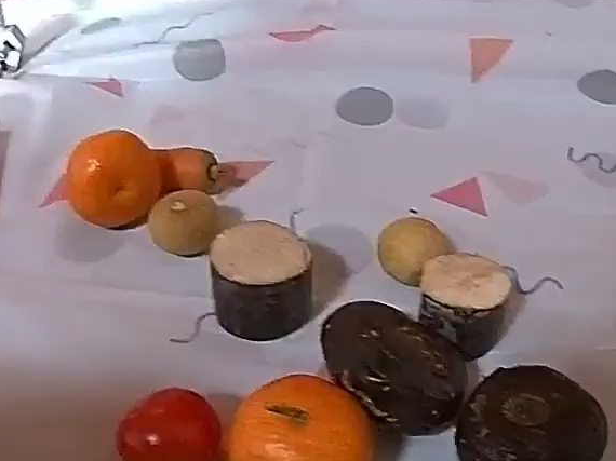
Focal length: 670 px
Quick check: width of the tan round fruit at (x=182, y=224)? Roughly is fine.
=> ~1 inch
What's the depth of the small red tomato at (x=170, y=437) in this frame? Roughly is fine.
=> ~7 inches
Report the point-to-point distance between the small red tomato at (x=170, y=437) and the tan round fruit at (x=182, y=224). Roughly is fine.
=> ~4 inches
